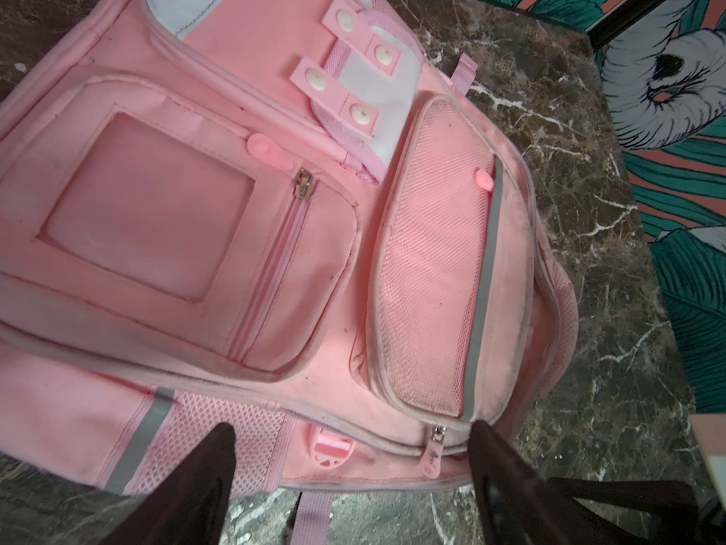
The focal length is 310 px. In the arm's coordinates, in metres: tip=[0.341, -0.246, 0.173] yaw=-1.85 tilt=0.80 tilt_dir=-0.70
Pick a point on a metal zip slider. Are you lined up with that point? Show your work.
Metal zip slider: pixel (304, 180)
Spot straight below the gripper: (286, 399)
Error right in the image ≈ -0.001 m
Error up in the image ≈ 0.112 m
Image right, in the arm's axes = (cos(yaw), sin(yaw)) = (cos(-1.85), sin(-1.85)) = (-0.276, -0.961)
Image up, in the arm's axes = (-sin(yaw), cos(yaw)) = (0.961, -0.276)
Move = error right × image right + error up × image up = -0.001 × (-0.276, -0.961) + 0.112 × (0.961, -0.276) = (0.108, -0.030) m
New position = tip + move = (0.341, -0.246) + (0.108, -0.030) = (0.449, -0.276) m
Length of the move = √(0.108² + (-0.030)²) = 0.112 m
Lined up (within 0.02 m)? 0.112 ≥ 0.02, so no
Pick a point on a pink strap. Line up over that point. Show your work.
Pink strap: pixel (313, 507)
Spot straight below the gripper: (286, 399)
Error right in the image ≈ 0.040 m
Error up in the image ≈ -0.082 m
Image right, in the arm's axes = (cos(yaw), sin(yaw)) = (cos(-1.85), sin(-1.85)) = (-0.276, -0.961)
Image up, in the arm's axes = (-sin(yaw), cos(yaw)) = (0.961, -0.276)
Move = error right × image right + error up × image up = 0.040 × (-0.276, -0.961) + (-0.082) × (0.961, -0.276) = (-0.090, -0.016) m
New position = tip + move = (0.341, -0.246) + (-0.090, -0.016) = (0.251, -0.262) m
Length of the move = √((-0.090)² + (-0.016)²) = 0.091 m
Lined up already (within 0.02 m)? 0.091 ≥ 0.02, so no
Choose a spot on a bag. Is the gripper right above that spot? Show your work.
Bag: pixel (232, 228)
Spot straight below the gripper: (286, 399)
Error right in the image ≈ -0.037 m
Error up in the image ≈ 0.082 m
Image right, in the arm's axes = (cos(yaw), sin(yaw)) = (cos(-1.85), sin(-1.85)) = (-0.276, -0.961)
Image up, in the arm's axes = (-sin(yaw), cos(yaw)) = (0.961, -0.276)
Move = error right × image right + error up × image up = -0.037 × (-0.276, -0.961) + 0.082 × (0.961, -0.276) = (0.089, 0.013) m
New position = tip + move = (0.341, -0.246) + (0.089, 0.013) = (0.430, -0.233) m
Length of the move = √(0.089² + 0.013²) = 0.090 m
Lined up (within 0.02 m)? 0.090 ≥ 0.02, so no
